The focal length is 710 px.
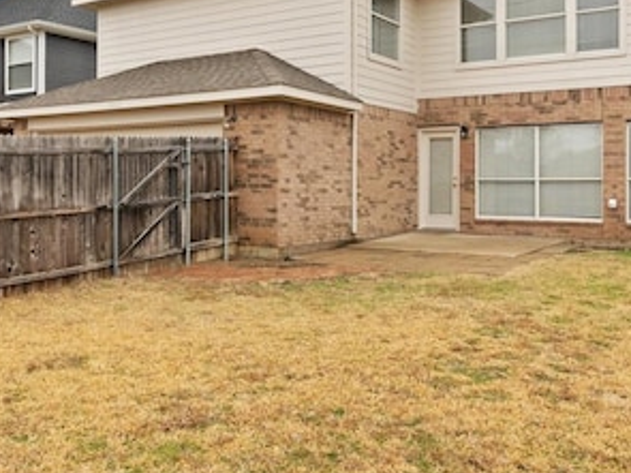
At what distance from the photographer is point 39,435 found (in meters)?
4.04

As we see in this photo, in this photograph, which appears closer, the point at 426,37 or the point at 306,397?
the point at 306,397

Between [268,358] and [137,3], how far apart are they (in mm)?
12500

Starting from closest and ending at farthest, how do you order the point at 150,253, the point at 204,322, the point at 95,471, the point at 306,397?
the point at 95,471 → the point at 306,397 → the point at 204,322 → the point at 150,253

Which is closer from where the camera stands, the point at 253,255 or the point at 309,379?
the point at 309,379

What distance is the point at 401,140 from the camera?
14.7 m

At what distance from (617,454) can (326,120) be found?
30.9 ft

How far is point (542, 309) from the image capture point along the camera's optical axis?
729cm

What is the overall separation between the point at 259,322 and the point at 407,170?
8.84 meters

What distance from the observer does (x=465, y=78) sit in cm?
1460

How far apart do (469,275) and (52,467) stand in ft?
22.2

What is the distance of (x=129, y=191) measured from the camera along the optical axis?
9.76 meters

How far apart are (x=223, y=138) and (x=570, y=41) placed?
23.2ft

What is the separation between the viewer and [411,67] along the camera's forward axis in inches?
585

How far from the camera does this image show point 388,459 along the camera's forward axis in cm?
367

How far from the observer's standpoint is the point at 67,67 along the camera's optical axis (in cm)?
2265

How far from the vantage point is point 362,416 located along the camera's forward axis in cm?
425

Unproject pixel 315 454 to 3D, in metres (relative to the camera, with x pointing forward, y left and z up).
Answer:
(3.72, -0.01, -1.12)

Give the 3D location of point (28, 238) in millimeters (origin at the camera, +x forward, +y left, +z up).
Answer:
(8436, 3363, -8)

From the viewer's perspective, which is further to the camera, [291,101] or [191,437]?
[291,101]

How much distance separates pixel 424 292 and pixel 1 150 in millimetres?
5072

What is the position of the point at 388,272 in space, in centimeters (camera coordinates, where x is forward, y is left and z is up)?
(983, -102, -49)

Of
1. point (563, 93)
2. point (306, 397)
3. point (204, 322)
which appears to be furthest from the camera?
point (563, 93)
